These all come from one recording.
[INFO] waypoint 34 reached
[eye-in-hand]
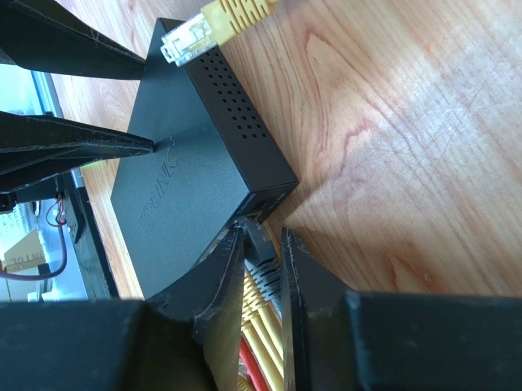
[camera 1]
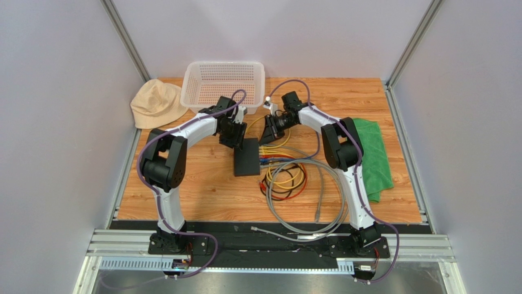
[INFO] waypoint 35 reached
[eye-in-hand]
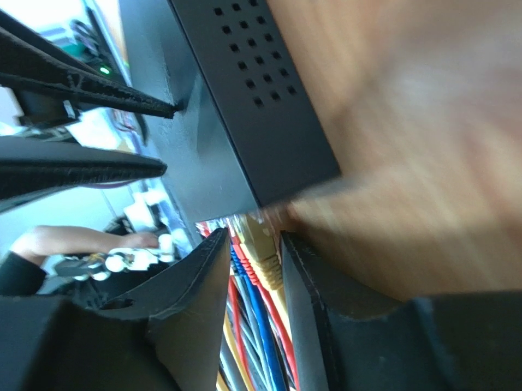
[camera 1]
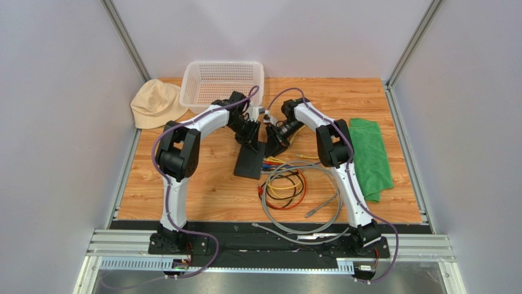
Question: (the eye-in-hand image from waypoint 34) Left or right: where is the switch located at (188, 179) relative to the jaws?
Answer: left

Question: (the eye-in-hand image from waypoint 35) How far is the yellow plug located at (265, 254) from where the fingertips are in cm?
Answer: 0.8

